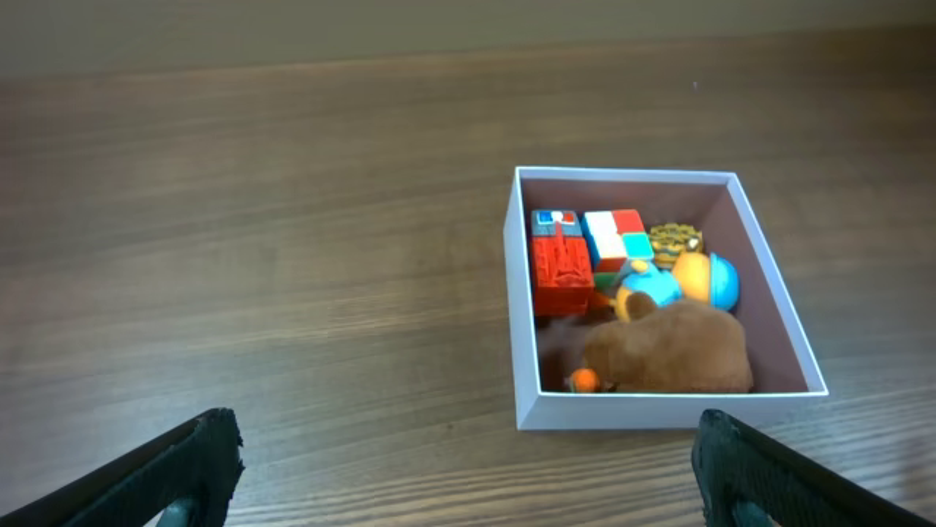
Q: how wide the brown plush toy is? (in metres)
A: 0.062 metres
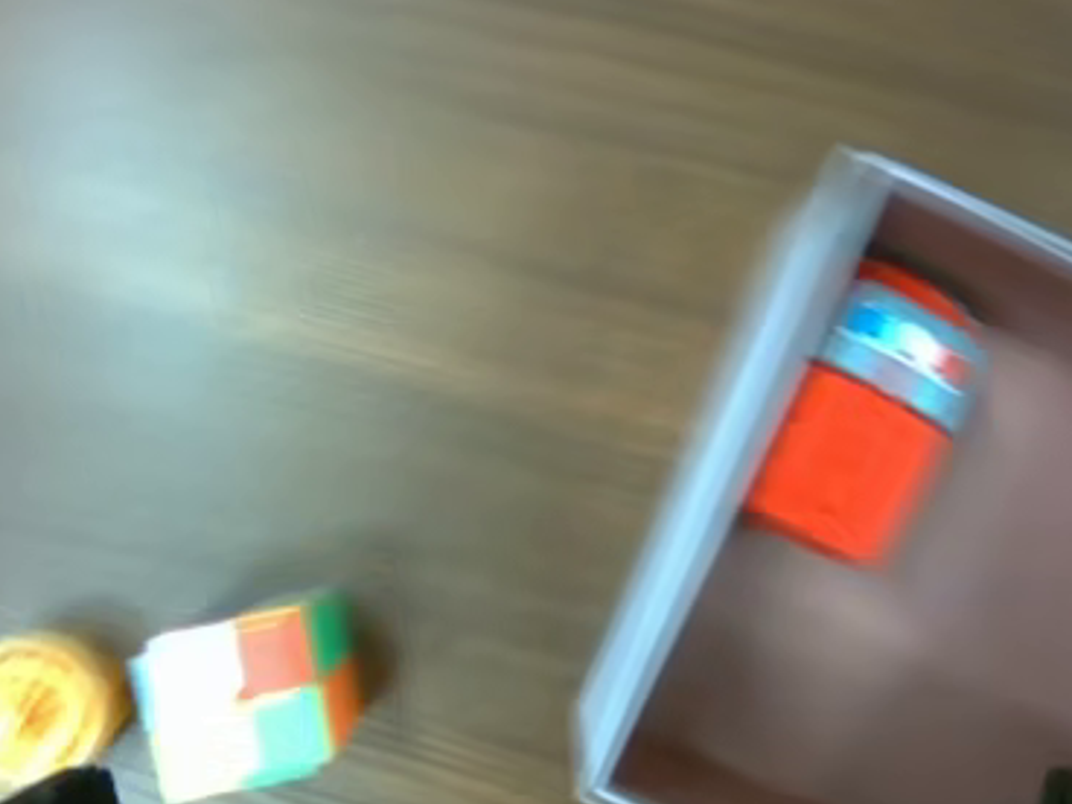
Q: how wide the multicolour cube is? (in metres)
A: 0.068 metres
